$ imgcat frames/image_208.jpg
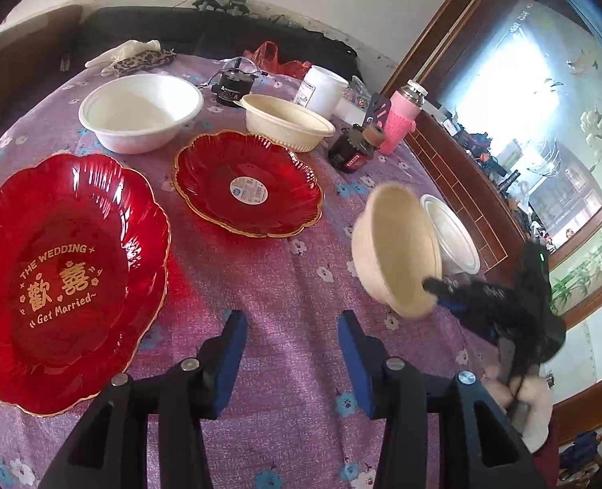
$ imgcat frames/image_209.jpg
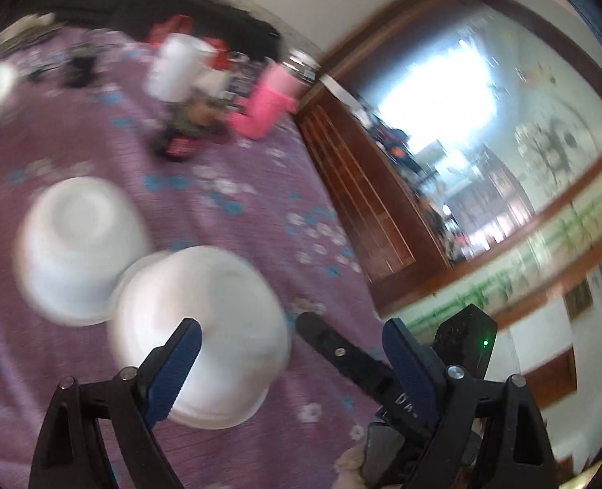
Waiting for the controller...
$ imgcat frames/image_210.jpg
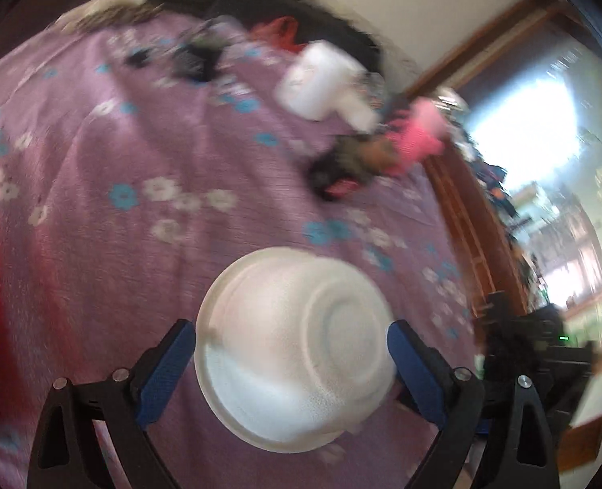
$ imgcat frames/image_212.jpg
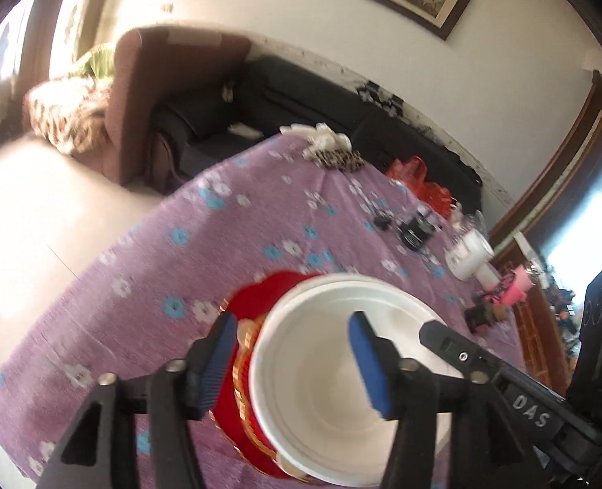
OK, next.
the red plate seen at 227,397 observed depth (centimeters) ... 14.2
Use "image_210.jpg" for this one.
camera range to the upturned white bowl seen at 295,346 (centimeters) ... 10.6
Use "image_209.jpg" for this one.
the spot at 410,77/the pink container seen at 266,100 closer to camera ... pink container seen at 266,100
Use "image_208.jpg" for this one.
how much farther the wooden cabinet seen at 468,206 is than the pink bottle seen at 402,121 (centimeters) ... 47.3
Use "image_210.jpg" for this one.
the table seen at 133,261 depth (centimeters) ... 13.1
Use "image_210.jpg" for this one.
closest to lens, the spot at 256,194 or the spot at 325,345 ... spot at 325,345
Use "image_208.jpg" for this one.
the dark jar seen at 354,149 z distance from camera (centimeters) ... 35.2
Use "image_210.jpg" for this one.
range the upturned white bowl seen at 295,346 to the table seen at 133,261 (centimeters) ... 11.2
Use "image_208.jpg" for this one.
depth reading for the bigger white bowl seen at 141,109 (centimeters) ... 24.7
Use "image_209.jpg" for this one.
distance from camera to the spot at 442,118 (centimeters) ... 99.8
